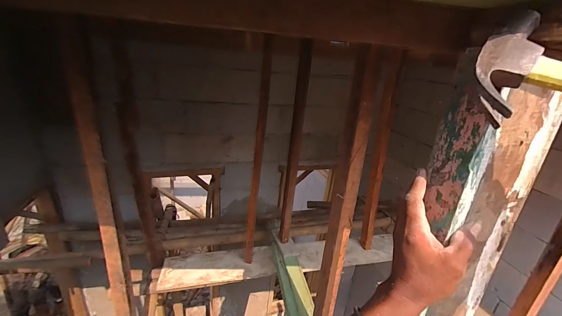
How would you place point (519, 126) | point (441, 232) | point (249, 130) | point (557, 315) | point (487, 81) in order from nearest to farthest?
point (487, 81) < point (519, 126) < point (441, 232) < point (557, 315) < point (249, 130)

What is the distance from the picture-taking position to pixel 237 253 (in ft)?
4.832

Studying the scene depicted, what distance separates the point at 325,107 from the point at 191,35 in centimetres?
101.0

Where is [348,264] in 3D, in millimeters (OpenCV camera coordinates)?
(364, 572, 1395)

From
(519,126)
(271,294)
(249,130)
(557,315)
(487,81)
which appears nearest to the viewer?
(487,81)

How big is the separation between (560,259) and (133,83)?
1814mm

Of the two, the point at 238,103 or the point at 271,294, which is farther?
the point at 271,294

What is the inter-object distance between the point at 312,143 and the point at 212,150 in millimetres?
757

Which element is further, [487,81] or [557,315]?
[557,315]

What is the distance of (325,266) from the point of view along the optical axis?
782 millimetres

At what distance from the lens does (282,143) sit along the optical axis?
2.071m

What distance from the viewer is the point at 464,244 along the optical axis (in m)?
0.286

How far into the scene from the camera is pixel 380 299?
1.038 ft

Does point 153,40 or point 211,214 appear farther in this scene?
point 211,214

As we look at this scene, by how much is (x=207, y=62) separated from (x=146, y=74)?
473mm

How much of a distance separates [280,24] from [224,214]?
1963 mm

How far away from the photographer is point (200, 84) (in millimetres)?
1597

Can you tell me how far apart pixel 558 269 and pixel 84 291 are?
9.360 ft

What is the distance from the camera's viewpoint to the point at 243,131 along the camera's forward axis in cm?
191.7

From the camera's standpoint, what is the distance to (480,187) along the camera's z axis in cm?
28.6

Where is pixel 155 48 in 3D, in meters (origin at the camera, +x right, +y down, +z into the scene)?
(-0.604, -0.525, 1.248)

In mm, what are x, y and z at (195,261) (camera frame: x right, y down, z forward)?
(-451, 548, 1369)

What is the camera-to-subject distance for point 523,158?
0.289 metres
